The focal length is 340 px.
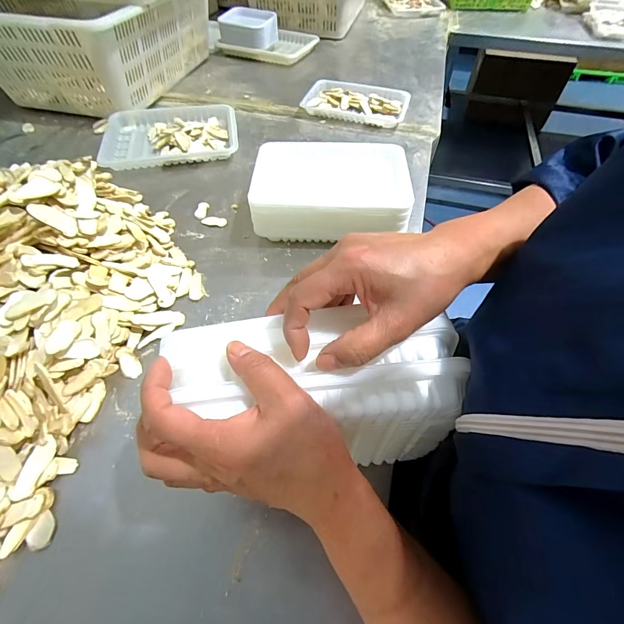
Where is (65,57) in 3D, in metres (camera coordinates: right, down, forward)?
(-0.500, -0.516, 0.696)

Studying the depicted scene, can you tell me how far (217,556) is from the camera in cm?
31.4

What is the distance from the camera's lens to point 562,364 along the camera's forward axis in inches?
6.36

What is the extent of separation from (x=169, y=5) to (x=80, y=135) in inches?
14.47

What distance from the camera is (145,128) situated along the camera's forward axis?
2.511 feet

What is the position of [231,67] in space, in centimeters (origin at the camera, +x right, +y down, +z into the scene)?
(-23.9, -72.7, 102.2)

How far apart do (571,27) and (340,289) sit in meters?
1.702

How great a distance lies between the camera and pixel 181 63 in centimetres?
92.5

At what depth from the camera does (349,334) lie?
0.232 metres

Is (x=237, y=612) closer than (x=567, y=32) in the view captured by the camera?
Yes

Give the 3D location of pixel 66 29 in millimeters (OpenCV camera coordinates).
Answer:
(-455, -522, 635)

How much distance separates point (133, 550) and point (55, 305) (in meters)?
0.271

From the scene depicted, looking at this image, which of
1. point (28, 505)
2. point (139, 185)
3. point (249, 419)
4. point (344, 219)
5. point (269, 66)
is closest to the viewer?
point (249, 419)

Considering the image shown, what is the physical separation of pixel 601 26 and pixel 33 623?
1969 mm

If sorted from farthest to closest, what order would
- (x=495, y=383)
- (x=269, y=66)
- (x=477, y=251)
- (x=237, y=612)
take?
(x=269, y=66) > (x=237, y=612) > (x=477, y=251) > (x=495, y=383)

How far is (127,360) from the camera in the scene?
424 mm

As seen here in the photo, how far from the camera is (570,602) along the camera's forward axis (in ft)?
0.443

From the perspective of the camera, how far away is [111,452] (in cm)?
36.9

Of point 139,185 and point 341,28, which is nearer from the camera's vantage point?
point 139,185

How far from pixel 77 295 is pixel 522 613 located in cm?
49.3

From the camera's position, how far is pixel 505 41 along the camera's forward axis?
1.237m

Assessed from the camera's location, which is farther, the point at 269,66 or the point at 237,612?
the point at 269,66

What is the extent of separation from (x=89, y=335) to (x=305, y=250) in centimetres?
31.4
